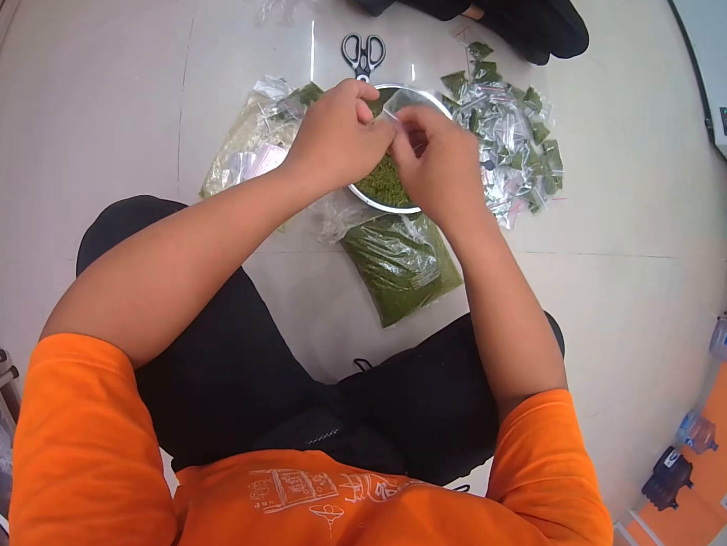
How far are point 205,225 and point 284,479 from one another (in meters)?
0.220

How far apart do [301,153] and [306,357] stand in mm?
475

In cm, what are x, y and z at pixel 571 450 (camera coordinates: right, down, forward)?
(21.0, 17.2, 22.8)

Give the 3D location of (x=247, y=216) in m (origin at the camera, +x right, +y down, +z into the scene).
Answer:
(-0.087, -0.043, 0.227)

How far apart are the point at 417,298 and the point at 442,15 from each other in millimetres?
620

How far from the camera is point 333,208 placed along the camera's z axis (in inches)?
22.12

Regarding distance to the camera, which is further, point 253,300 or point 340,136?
point 253,300

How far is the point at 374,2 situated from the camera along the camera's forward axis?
46.0 cm

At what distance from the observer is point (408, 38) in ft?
1.758

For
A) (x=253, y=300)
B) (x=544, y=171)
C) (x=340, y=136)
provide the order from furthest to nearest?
(x=544, y=171) > (x=253, y=300) > (x=340, y=136)

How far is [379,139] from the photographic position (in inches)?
10.53

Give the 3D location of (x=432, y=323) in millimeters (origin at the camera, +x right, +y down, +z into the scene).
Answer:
(151, 108, 681)

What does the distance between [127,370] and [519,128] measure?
2.451 feet

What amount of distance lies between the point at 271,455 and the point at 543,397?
1.021 ft

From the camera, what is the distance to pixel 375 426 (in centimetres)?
38.7

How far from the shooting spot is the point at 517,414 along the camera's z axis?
0.962ft

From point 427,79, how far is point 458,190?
438mm

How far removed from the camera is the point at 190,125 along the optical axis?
50.3 centimetres

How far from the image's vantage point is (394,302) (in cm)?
60.5

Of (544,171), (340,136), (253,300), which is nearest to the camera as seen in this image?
(340,136)

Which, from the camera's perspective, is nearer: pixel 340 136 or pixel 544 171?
pixel 340 136

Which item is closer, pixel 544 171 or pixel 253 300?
pixel 253 300

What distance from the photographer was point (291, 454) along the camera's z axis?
0.316m
